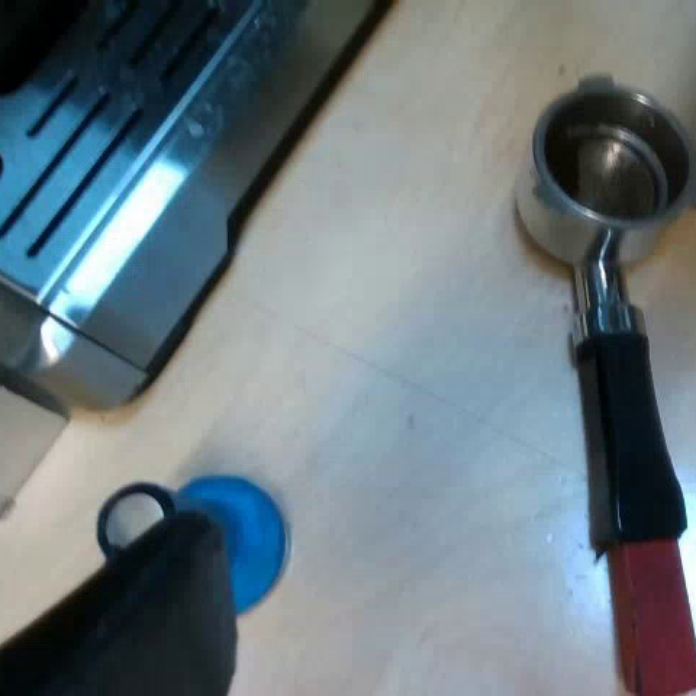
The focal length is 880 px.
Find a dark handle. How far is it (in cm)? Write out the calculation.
Pixel: (637, 499)
Edge pixels: (608, 336), (640, 539)
Size in the image = √((640 - 608)² + (539 - 336)²) = 206 px
True size ≈ 7.0 cm
Distance = focal length · true size / size in the image = 880 · 7.0 / 206 = 29.9 cm
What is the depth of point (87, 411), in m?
0.329
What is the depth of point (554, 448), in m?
0.321
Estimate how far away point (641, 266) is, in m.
0.338
